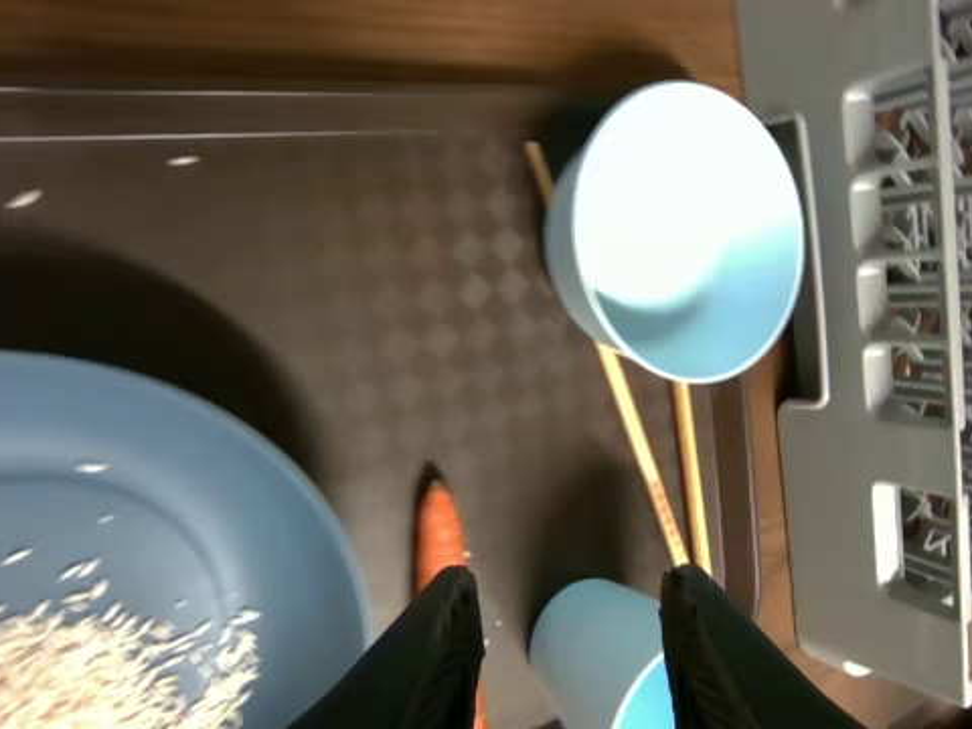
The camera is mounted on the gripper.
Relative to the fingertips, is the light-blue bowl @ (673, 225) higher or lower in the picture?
The light-blue bowl @ (673, 225) is higher in the picture.
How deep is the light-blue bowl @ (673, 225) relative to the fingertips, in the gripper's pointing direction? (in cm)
23.9 centimetres in the pointing direction.
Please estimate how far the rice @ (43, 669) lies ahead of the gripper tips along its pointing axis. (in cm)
Looks like 7.2 centimetres.
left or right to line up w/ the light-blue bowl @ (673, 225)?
Should be right.
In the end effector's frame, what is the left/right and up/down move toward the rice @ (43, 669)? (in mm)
Move 168 millimetres left and 106 millimetres down.
